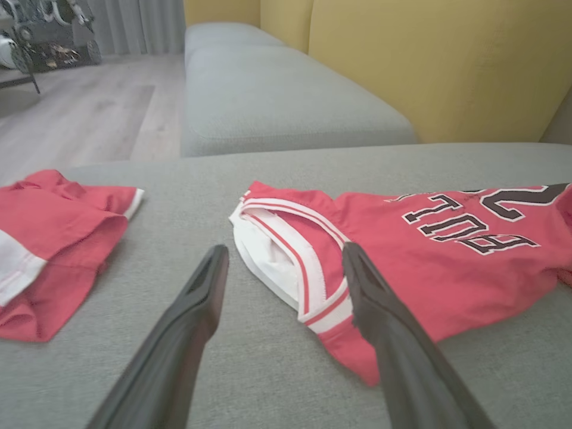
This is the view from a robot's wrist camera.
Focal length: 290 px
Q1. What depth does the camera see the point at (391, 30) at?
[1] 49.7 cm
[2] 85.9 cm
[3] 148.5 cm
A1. 2

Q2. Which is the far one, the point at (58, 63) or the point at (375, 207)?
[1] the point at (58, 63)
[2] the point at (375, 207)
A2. 1

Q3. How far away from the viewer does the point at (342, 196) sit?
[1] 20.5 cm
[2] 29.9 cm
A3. 2

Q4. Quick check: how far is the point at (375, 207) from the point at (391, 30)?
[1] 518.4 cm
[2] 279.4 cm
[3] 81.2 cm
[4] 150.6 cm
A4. 3

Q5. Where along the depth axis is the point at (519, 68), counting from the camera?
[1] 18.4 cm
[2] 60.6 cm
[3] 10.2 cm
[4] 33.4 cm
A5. 2

